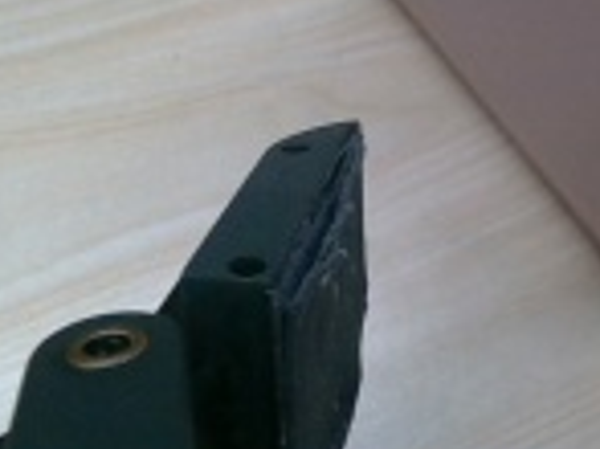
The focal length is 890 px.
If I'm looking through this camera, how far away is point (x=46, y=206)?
Roughly 199mm from the viewpoint.

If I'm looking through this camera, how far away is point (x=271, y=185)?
Roughly 91mm from the viewpoint.

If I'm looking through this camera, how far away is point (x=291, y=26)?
Roughly 221mm from the viewpoint.

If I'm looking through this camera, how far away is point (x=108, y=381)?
Roughly 71mm from the viewpoint.

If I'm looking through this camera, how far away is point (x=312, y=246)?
Roughly 83mm from the viewpoint.

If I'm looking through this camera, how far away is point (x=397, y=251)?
Roughly 182mm from the viewpoint.

